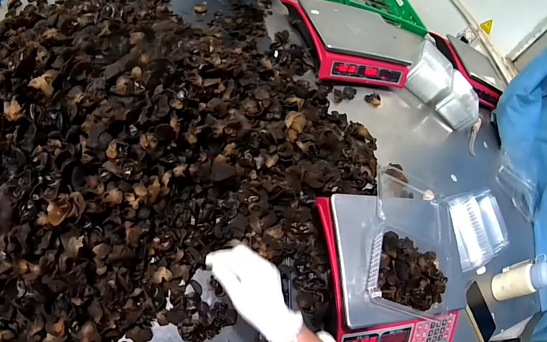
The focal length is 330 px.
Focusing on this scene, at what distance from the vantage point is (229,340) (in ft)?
1.58

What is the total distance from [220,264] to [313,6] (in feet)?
2.45

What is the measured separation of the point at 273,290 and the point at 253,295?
0.03 meters

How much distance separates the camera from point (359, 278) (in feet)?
1.62

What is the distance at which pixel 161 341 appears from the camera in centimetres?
45.2

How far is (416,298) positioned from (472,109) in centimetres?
80.9

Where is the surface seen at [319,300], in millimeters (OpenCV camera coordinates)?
(86, 226, 556)

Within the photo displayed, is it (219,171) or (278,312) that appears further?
(219,171)

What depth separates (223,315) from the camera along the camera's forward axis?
0.48 metres

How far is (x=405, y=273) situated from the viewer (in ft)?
1.58

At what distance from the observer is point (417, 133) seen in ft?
2.97

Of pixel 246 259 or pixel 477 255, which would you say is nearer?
pixel 246 259

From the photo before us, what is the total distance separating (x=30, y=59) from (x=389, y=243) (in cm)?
64.0

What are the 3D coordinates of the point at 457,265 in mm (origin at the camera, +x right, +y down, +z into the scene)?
(373, 165, 571)

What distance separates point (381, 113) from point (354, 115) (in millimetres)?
101

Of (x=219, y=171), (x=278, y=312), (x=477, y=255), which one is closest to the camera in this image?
(x=278, y=312)

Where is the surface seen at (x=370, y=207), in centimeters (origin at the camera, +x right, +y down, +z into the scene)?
(16.9, 5.9, 56.0)

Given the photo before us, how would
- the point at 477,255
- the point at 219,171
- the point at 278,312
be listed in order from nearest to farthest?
the point at 278,312
the point at 219,171
the point at 477,255

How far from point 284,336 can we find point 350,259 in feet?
0.60

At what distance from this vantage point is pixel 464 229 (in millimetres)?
715

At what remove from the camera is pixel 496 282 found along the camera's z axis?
73.7cm

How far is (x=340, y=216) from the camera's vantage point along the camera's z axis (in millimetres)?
537
